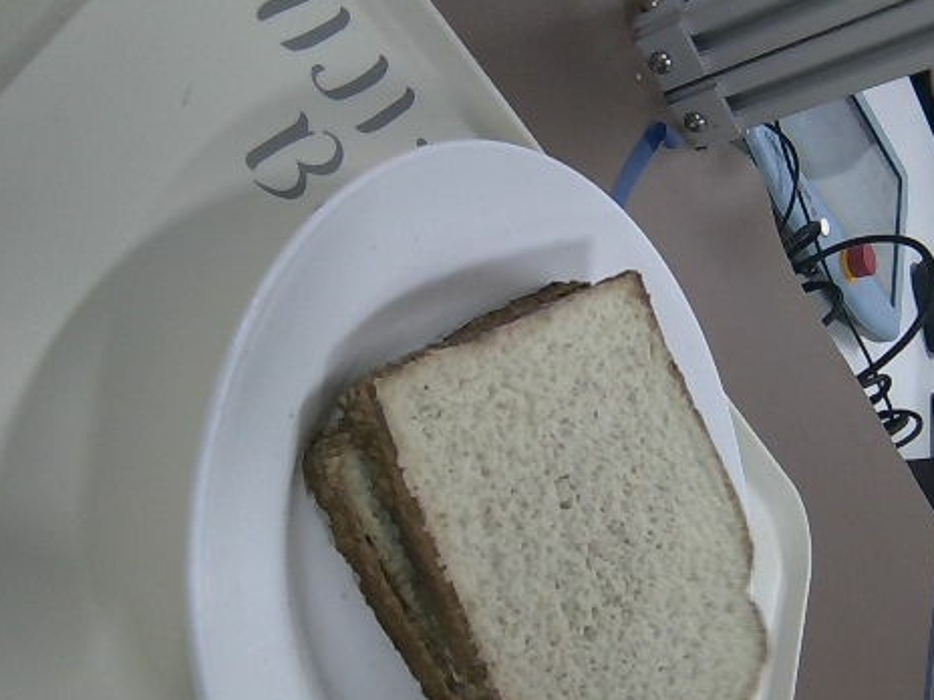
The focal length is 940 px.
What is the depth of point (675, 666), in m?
0.250
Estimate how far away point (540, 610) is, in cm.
22.5
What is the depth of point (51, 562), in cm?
18.5
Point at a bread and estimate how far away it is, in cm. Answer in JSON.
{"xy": [522, 487], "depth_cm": 22.5}
